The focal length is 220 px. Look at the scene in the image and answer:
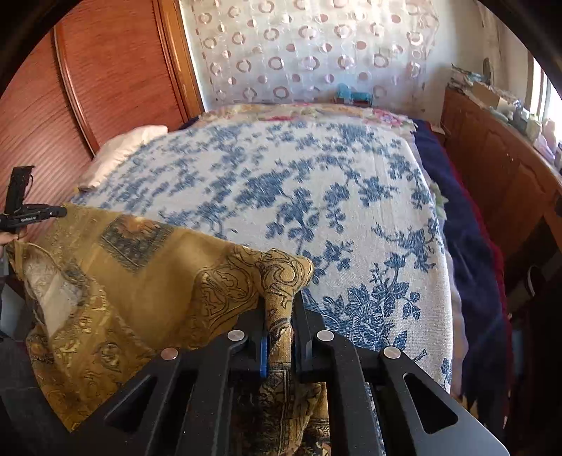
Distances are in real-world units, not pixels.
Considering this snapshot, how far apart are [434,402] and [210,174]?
0.340 meters

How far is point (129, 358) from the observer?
133 millimetres

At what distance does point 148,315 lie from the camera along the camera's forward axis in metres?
0.163

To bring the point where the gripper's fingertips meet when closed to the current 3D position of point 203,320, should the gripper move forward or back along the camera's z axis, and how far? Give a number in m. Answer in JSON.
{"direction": "forward", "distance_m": 0.026}

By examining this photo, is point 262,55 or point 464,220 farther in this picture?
point 262,55

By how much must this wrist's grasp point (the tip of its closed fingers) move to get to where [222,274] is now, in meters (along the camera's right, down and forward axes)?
(-0.045, -0.014, 0.043)

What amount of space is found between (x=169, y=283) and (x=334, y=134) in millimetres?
351

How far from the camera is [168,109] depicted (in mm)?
1050

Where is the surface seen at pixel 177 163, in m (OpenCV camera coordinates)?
(-0.181, -0.150, 0.359)

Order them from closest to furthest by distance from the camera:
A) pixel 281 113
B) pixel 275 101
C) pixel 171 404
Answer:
1. pixel 171 404
2. pixel 281 113
3. pixel 275 101

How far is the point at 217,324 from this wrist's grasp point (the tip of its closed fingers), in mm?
53

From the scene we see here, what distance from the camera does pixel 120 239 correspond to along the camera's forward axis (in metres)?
0.226

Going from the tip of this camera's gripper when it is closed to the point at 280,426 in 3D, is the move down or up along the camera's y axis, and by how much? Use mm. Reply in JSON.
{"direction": "down", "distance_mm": 43}

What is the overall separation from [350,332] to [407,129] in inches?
49.00

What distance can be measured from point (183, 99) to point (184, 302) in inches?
58.56

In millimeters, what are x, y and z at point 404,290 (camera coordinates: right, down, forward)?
(101, 36, 156)

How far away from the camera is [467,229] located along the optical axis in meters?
0.482

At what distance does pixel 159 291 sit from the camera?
6.96 inches

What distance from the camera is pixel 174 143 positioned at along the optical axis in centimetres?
43.0

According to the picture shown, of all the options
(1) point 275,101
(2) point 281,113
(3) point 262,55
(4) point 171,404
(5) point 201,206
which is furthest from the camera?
(1) point 275,101

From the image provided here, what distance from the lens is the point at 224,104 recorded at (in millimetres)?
1980

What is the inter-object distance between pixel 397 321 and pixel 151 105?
138.7cm

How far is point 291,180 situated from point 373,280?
0.526ft

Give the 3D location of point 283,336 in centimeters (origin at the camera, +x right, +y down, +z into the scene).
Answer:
(0.2, 3.6, 8.4)

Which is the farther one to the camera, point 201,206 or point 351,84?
point 351,84

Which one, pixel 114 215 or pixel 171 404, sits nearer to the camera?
pixel 171 404

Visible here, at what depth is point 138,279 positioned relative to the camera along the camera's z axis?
0.610 ft
